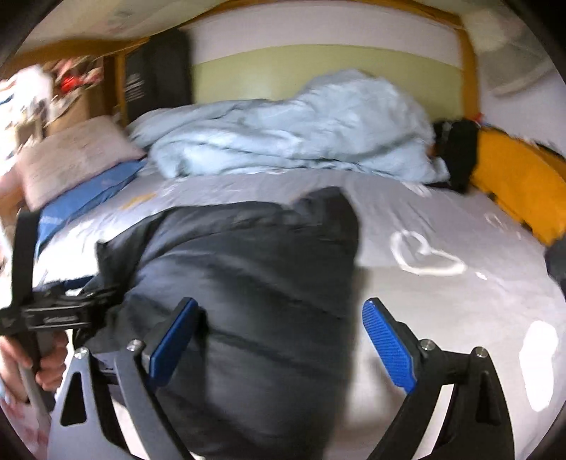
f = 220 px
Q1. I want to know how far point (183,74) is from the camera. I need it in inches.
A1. Approximately 31.0 in.

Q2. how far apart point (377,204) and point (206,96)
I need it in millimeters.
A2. Somewhere around 1007 mm.

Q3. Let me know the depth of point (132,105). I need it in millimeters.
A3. That's 884 mm.

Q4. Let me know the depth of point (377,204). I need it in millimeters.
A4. Approximately 432 mm.

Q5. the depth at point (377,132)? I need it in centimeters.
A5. The camera is 52.6 cm from point (377,132).

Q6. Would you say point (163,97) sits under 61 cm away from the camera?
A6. no

